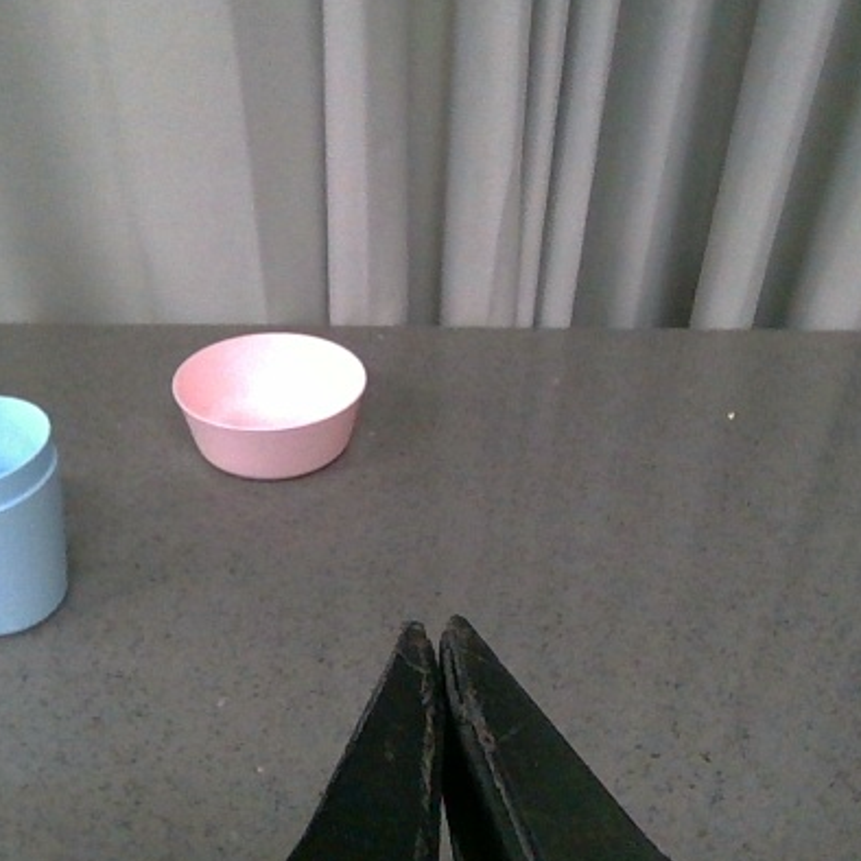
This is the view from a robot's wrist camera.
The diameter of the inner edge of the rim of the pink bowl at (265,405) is 11.6 cm.
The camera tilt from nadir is 58°.
